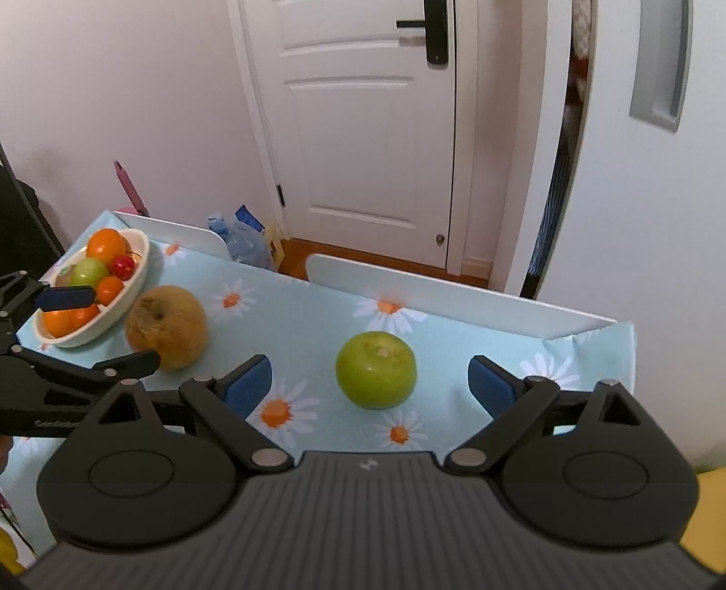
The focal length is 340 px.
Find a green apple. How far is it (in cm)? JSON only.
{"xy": [375, 369], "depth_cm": 19.8}
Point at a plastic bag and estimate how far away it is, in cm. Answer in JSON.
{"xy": [245, 236], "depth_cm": 101.9}
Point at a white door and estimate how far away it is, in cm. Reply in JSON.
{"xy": [363, 114], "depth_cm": 106.5}
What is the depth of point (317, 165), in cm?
129.0
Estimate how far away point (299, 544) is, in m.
0.036
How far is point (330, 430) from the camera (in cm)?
21.4
